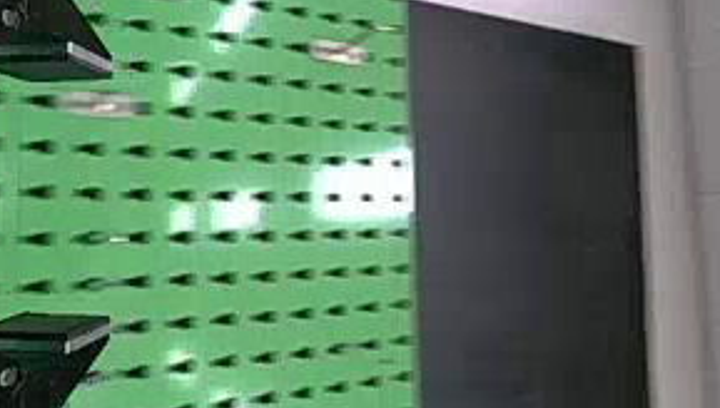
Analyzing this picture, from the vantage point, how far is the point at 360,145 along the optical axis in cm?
74.0

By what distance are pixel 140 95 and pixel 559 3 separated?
2.900 ft

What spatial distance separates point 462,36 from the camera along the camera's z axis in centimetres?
91.5

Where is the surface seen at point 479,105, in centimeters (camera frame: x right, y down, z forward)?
(20.3, -16.9, 92.5)

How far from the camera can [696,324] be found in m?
1.239

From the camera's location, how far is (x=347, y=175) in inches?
28.70

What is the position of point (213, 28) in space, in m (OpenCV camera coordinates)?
(-0.182, -0.217, 0.652)

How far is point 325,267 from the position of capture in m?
0.703

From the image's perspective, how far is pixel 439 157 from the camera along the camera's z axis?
87.8 centimetres

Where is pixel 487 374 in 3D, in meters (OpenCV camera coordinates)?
(0.210, 0.283, 0.905)

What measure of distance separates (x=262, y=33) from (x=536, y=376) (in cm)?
73.3

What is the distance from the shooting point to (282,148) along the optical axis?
0.686m

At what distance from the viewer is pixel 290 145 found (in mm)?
691

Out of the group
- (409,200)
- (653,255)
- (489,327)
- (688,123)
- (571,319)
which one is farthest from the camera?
(688,123)

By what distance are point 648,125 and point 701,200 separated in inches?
8.55

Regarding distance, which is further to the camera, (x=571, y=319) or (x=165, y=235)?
(x=571, y=319)

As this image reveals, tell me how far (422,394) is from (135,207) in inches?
20.32

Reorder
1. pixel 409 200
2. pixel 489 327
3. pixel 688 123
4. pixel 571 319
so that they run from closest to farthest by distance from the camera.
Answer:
pixel 409 200
pixel 489 327
pixel 571 319
pixel 688 123

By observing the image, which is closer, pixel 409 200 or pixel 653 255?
pixel 409 200

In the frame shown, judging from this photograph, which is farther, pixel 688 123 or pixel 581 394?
pixel 688 123

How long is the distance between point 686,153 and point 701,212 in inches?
5.59

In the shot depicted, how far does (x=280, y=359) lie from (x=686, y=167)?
1.085 meters

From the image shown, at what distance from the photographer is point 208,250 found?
0.631m
